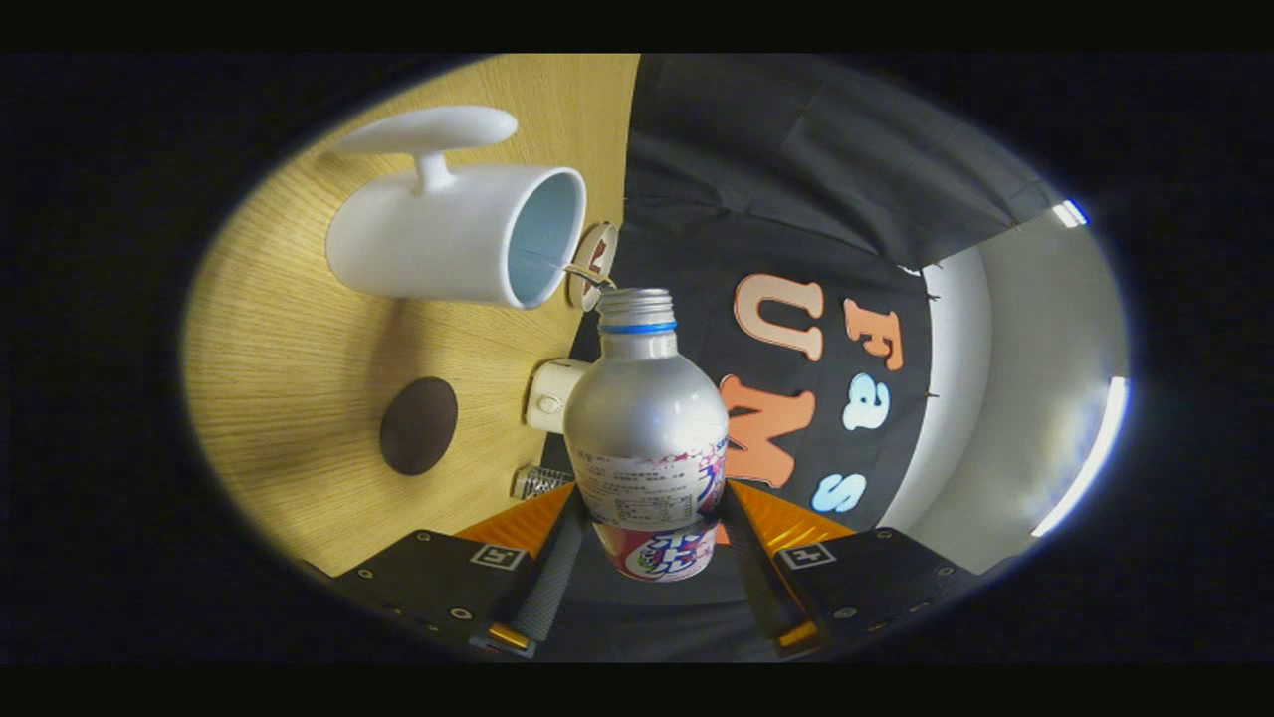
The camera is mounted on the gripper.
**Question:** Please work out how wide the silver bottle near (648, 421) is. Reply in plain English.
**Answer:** The real width of the silver bottle near (648, 421) is roughly 5.6 centimetres.

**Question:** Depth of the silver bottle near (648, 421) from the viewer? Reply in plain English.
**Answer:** The silver bottle near (648, 421) is at a depth of 9.9 centimetres.

